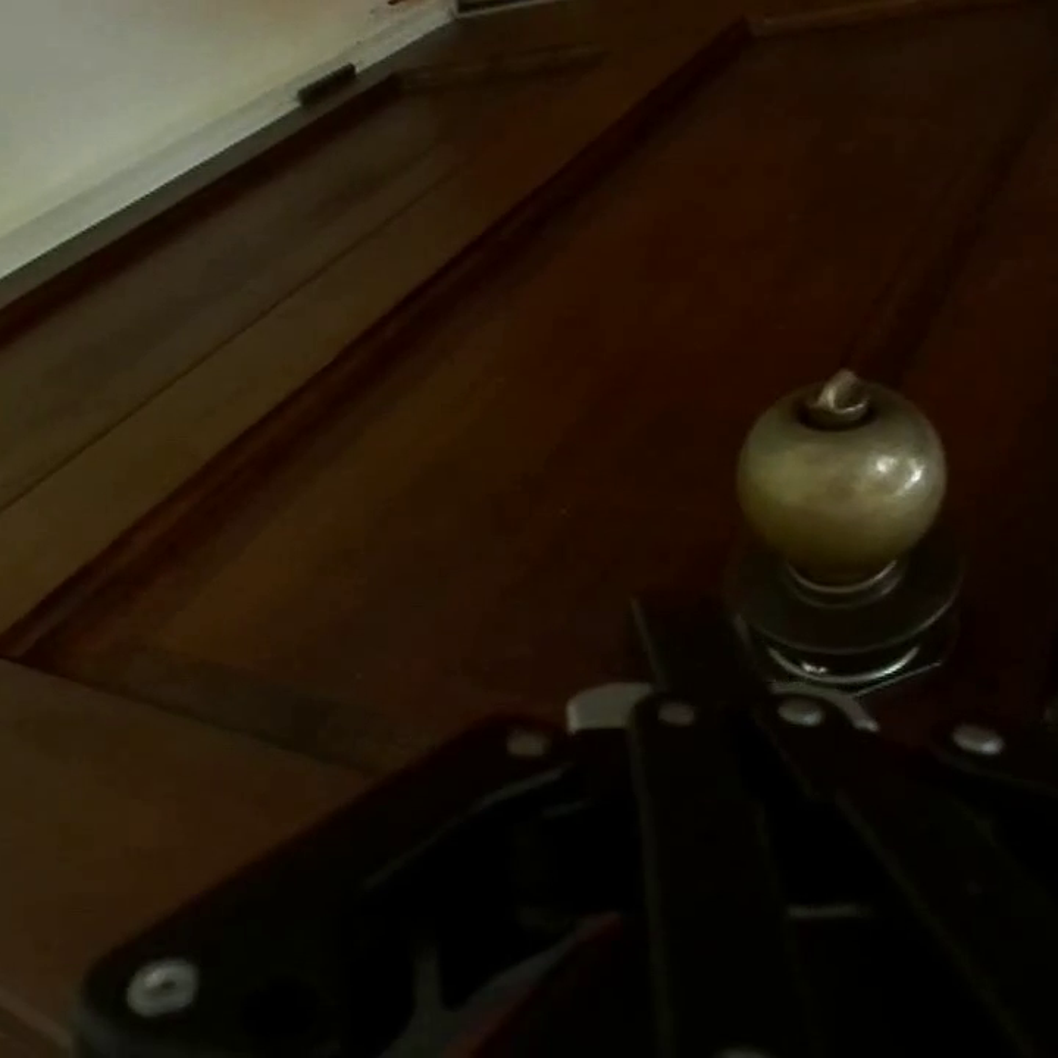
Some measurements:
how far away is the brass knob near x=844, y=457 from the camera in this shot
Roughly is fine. Maybe 27 centimeters.
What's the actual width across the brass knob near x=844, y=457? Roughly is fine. Maybe 5 centimeters.
